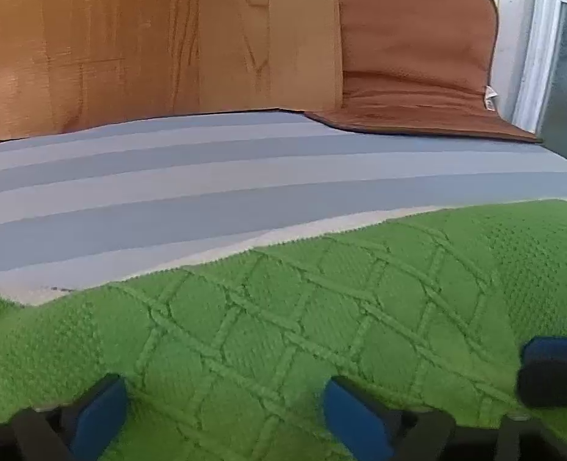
[INFO] the wooden headboard at x=37, y=14 distance from pixel x=55, y=99: 104 mm.
[INFO] can see the brown cushion: Yes.
[INFO] lens-to-blue-and-grey striped sheet at x=98, y=203 distance: 303 mm.
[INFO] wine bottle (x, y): Not in this picture.
[INFO] camera range to pixel x=92, y=348: 146 mm.
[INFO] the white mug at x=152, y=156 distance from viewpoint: Not in frame.
[INFO] line length pixel x=252, y=32 to the green knitted garment at x=281, y=313: 453 mm.
